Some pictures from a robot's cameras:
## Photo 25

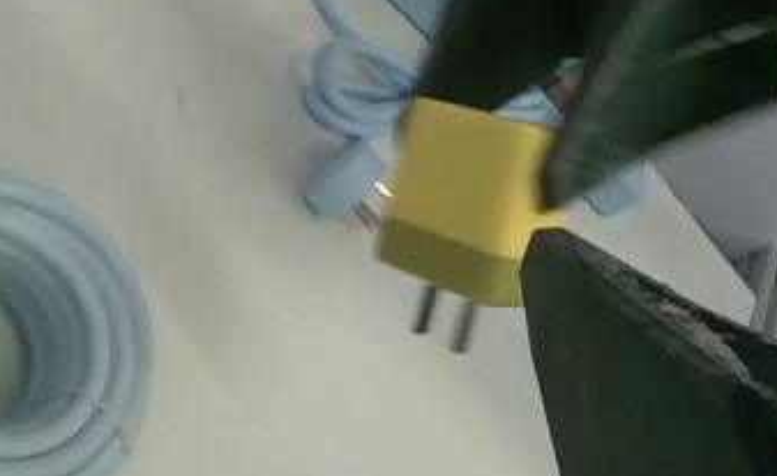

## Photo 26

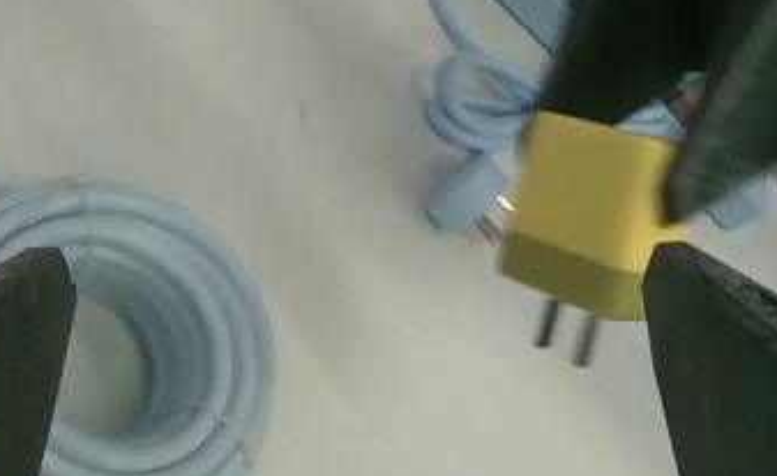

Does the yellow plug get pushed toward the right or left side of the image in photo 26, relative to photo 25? right
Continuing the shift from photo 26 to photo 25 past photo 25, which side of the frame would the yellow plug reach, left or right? left
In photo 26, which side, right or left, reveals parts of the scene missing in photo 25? left
